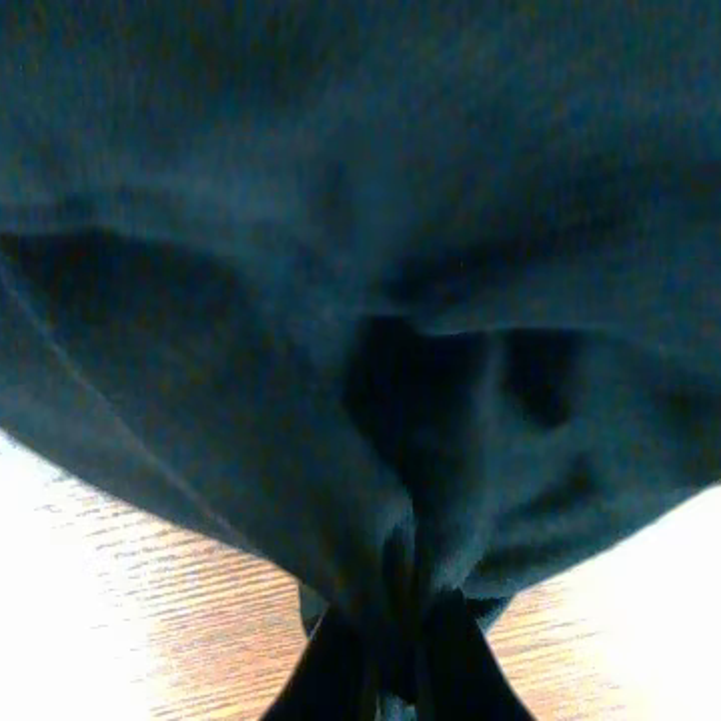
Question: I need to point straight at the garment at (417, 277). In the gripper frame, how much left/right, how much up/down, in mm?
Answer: right by 3 and up by 40

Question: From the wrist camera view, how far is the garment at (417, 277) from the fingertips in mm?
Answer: 47

